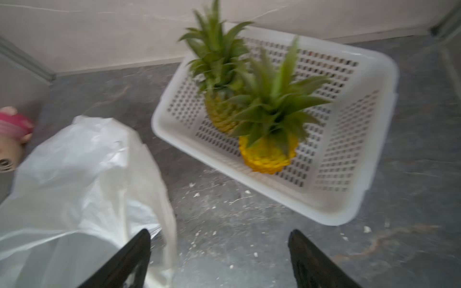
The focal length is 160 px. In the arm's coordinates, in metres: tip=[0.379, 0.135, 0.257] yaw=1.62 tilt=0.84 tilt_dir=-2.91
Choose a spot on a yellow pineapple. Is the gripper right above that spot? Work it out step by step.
Yellow pineapple: pixel (274, 99)
Going straight down, the gripper lands at: (247, 217)
Error right in the image ≈ 0.046 m
Error up in the image ≈ 0.120 m
Image right, in the arm's axes = (cos(yaw), sin(yaw)) = (cos(1.62), sin(1.62)) = (-0.049, 0.999)
Image up, in the arm's axes = (-sin(yaw), cos(yaw)) = (-0.999, -0.049)
Move = error right · image right + error up · image up = 0.046 · (-0.049, 0.999) + 0.120 · (-0.999, -0.049) = (-0.122, 0.040) m
New position = tip + move = (0.379, 0.135) + (-0.122, 0.040) = (0.257, 0.175) m
Length of the move = √((-0.122)² + 0.040²) = 0.128 m
Lined up (within 0.02 m)? 0.128 ≥ 0.02, so no
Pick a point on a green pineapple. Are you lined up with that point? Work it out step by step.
Green pineapple: pixel (218, 49)
Going straight down, the gripper lands at: (247, 217)
Error right in the image ≈ -0.016 m
Error up in the image ≈ 0.192 m
Image right, in the arm's axes = (cos(yaw), sin(yaw)) = (cos(1.62), sin(1.62)) = (-0.049, 0.999)
Image up, in the arm's axes = (-sin(yaw), cos(yaw)) = (-0.999, -0.049)
Move = error right · image right + error up · image up = -0.016 · (-0.049, 0.999) + 0.192 · (-0.999, -0.049) = (-0.191, -0.025) m
New position = tip + move = (0.379, 0.135) + (-0.191, -0.025) = (0.188, 0.110) m
Length of the move = √((-0.191)² + (-0.025)²) = 0.193 m
Lined up (within 0.02 m)? 0.193 ≥ 0.02, so no
